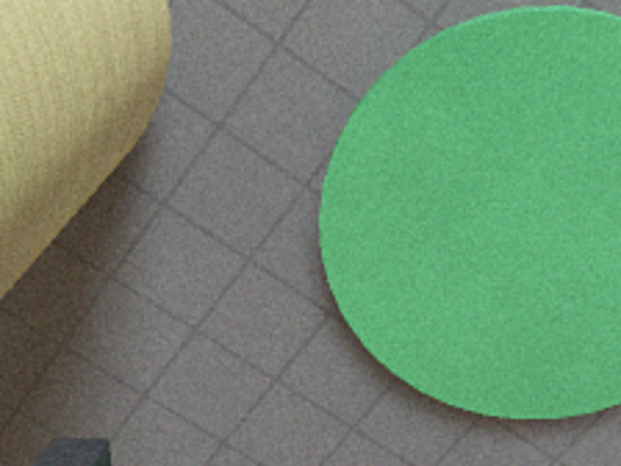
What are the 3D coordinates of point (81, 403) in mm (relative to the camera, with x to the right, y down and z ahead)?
(-48, 36, 210)

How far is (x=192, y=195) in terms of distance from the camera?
18.8 centimetres

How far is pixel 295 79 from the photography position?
0.175 metres

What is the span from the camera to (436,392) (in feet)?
0.641

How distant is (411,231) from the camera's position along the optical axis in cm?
18.1

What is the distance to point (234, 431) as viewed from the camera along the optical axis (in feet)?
0.687

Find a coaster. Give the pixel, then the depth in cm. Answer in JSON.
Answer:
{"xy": [541, 212], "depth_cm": 17.6}

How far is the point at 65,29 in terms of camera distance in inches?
5.00

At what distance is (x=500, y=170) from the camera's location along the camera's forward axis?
0.571 ft

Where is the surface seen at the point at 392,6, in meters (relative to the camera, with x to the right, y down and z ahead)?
(0.015, -0.041, 0.168)

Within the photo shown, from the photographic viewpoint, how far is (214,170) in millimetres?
185
